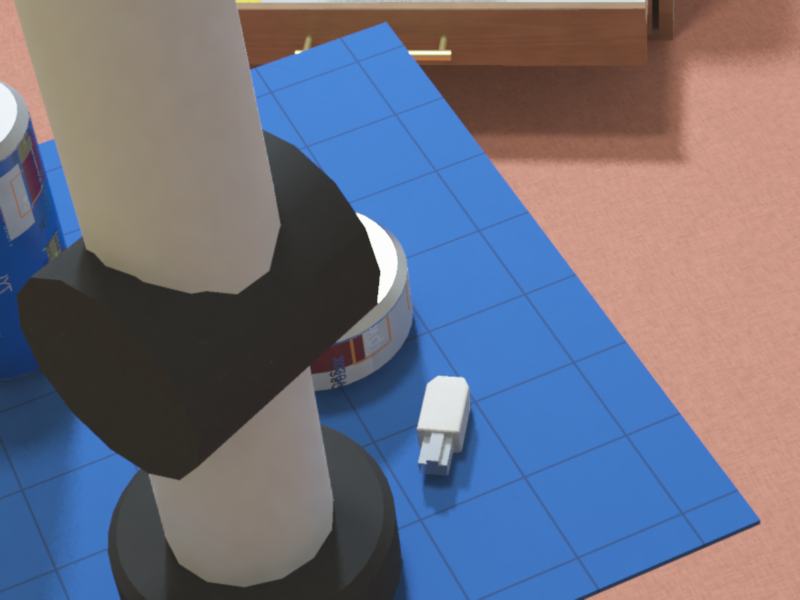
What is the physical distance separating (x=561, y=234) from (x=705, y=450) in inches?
54.83

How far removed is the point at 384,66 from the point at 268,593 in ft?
1.137

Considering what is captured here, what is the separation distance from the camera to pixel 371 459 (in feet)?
2.722

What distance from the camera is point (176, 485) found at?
75.6 centimetres

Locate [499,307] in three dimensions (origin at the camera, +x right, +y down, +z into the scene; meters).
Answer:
(0.043, 0.003, 0.926)

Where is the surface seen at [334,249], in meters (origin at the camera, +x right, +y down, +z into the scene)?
(-0.022, -0.017, 0.710)

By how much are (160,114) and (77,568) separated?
10.79 inches

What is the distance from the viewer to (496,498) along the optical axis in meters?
0.852

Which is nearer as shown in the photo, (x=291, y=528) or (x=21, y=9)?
(x=21, y=9)

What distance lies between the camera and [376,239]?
0.912 m

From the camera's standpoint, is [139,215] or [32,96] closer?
[139,215]

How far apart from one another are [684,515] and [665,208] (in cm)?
144.3

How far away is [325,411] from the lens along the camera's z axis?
89.3 cm

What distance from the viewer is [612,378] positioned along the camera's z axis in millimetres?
892

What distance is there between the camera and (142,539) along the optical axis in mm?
809

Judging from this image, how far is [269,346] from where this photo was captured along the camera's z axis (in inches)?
27.48
